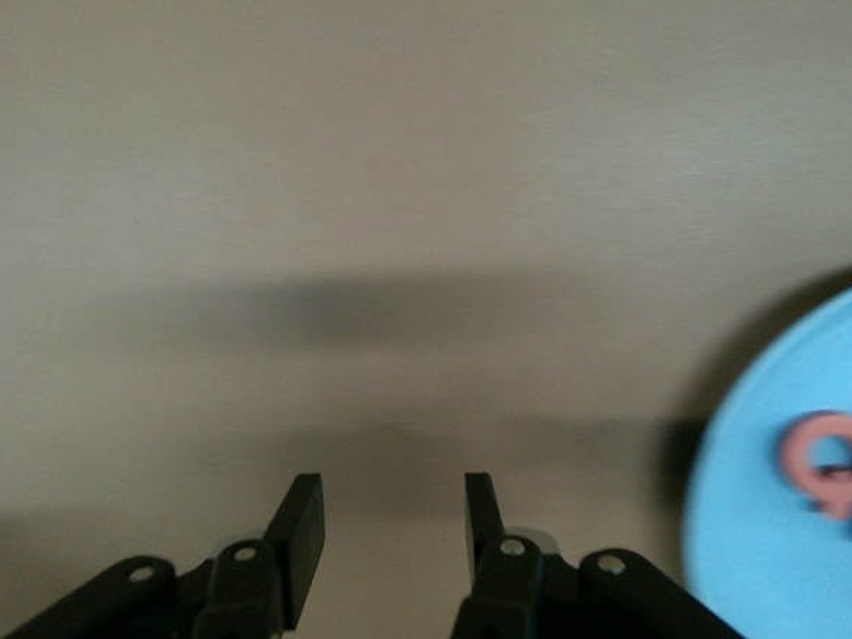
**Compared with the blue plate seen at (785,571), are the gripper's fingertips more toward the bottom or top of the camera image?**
Top

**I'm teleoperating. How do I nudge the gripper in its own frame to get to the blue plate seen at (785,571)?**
Right by 6 inches / down by 2 inches / forward by 1 inch

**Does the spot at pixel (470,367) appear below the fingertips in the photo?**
No

